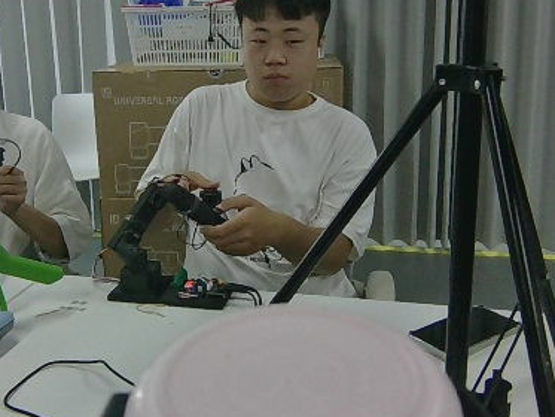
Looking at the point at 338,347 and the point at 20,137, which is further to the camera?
the point at 20,137

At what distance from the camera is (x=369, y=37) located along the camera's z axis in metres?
3.241

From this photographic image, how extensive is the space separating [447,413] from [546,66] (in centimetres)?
333.7

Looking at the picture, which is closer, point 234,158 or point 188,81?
point 234,158

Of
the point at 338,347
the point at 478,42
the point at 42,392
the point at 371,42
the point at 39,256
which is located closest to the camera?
the point at 338,347

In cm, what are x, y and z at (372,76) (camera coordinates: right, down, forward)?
(45.2, -62.7, 329.5)

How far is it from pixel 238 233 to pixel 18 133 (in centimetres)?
63.1

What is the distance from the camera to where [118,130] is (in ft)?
8.486

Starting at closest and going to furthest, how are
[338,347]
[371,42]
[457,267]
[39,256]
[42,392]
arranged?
[338,347], [457,267], [42,392], [39,256], [371,42]

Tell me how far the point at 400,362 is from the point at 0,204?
51.20 inches

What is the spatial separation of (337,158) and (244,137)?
20.9cm

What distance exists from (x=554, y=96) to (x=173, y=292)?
258.7 centimetres

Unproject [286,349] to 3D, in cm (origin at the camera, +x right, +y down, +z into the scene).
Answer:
(0.2, 2.7, 13.3)

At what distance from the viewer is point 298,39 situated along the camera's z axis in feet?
4.288

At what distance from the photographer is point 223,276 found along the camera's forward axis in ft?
4.821

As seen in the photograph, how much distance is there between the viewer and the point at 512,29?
3.144 metres

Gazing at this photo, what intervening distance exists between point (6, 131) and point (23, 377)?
83.8cm

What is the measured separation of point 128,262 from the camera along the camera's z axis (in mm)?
1161

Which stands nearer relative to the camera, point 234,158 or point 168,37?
point 234,158

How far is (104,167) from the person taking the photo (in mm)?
2635

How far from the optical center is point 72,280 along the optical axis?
123.1cm

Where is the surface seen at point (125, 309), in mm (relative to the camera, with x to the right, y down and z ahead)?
(-245, 162, 1116)

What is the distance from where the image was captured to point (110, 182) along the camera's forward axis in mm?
2649
